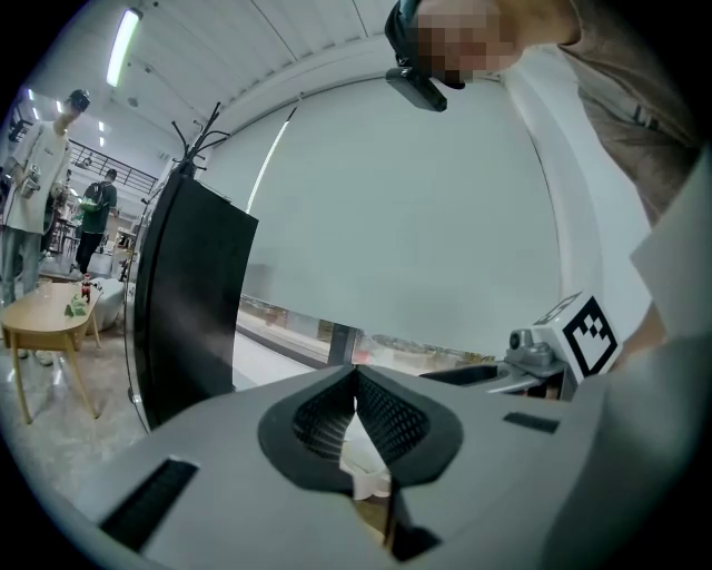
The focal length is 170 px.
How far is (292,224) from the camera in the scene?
0.85 m

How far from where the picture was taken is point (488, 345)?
0.51 metres

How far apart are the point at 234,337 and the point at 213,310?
17.3 centimetres

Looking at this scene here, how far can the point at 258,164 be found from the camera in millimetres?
1083

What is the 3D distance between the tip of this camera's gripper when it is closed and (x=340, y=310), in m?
0.60

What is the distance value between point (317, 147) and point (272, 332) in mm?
1277

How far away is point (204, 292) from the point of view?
18.60 inches

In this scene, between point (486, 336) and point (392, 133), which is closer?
point (486, 336)

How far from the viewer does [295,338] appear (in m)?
1.05

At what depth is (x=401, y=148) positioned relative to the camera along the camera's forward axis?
70.6cm

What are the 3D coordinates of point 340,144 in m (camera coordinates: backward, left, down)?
(-0.830, 0.090, -0.840)

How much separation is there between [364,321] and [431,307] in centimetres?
26.5

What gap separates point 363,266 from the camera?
2.283 feet

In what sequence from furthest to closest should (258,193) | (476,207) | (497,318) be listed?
1. (258,193)
2. (476,207)
3. (497,318)

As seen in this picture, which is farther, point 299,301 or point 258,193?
point 258,193

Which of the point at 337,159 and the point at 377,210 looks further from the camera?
the point at 337,159

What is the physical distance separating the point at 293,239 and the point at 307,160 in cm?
54.7

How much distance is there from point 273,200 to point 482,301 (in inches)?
48.21

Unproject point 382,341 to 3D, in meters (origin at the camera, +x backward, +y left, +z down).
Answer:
(-0.892, -0.144, 0.316)

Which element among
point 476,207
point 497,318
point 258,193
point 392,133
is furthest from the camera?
point 258,193

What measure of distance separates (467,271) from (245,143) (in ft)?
7.50

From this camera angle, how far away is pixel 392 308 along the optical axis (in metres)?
0.64

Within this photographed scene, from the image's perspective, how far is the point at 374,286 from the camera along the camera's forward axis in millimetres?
672

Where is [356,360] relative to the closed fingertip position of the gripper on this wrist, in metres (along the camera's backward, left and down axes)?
(-0.782, 0.005, 0.373)

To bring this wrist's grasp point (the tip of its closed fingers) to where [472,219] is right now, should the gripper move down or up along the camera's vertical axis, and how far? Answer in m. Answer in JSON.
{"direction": "up", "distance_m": 0.314}

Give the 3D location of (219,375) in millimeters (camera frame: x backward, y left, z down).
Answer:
(-543, 578, 389)

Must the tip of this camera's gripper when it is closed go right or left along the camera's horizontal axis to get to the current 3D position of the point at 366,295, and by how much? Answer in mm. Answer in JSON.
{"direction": "right", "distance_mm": 35}
